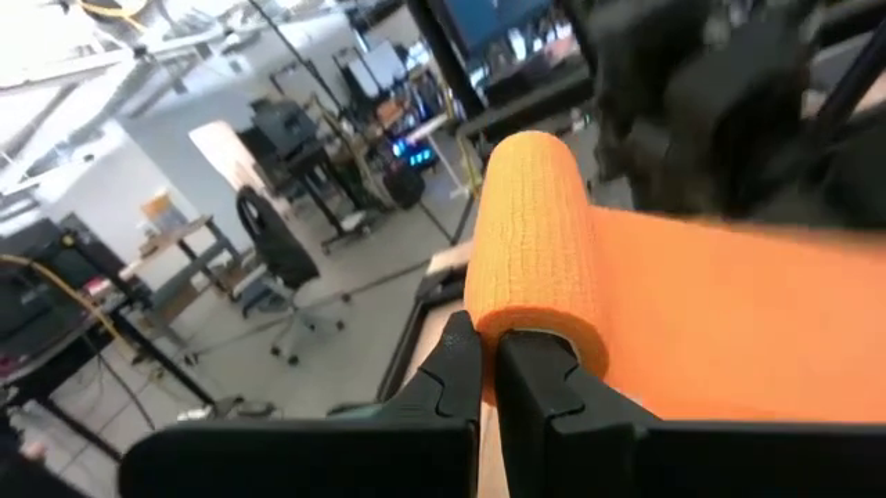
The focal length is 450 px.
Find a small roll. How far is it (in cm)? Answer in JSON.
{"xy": [530, 285], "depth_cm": 9.4}
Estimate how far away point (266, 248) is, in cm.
271.1
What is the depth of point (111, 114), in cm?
443.9
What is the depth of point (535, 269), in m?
0.099
